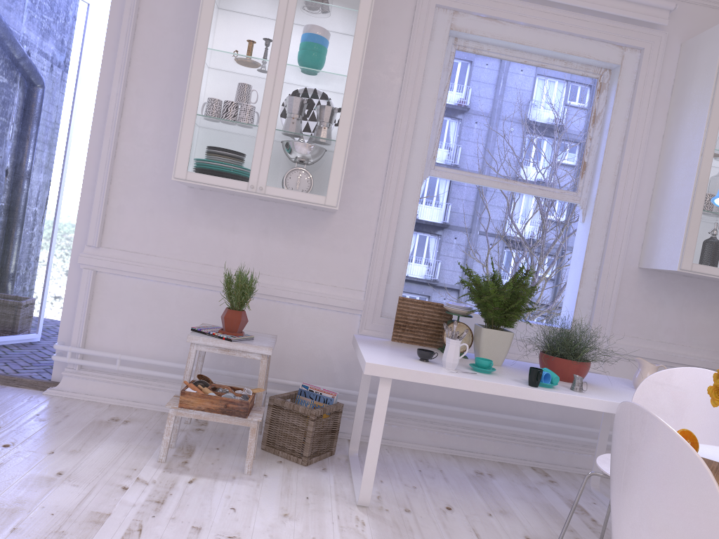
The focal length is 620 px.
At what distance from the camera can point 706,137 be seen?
127 inches

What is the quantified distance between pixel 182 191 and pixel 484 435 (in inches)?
86.4

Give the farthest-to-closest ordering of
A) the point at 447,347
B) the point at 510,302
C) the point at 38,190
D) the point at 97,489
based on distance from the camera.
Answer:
the point at 38,190 → the point at 510,302 → the point at 447,347 → the point at 97,489

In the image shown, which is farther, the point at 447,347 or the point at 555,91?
the point at 555,91

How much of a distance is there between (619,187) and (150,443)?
288 centimetres

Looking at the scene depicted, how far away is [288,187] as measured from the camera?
121 inches

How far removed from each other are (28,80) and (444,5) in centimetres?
264

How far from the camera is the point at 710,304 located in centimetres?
368

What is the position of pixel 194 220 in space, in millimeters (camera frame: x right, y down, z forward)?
(-906, -272, 3427)

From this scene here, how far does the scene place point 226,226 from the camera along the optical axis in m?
3.44

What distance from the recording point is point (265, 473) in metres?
2.79

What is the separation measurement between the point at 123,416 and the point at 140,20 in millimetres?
2103

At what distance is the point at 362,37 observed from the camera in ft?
10.0

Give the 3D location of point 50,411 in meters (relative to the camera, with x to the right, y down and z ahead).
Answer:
(-1.53, 0.71, 3.09)

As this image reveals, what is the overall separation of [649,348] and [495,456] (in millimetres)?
1111

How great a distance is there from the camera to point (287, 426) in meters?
3.02

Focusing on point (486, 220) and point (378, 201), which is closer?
point (378, 201)

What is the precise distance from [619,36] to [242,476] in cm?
311

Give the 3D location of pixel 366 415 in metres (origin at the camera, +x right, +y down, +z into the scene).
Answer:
(0.04, 0.83, 3.55)

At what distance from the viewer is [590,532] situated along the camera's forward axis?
2769mm

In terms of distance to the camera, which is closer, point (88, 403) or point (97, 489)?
point (97, 489)

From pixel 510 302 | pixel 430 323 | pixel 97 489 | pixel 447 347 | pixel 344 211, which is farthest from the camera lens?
pixel 344 211

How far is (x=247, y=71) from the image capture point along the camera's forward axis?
3.02 meters
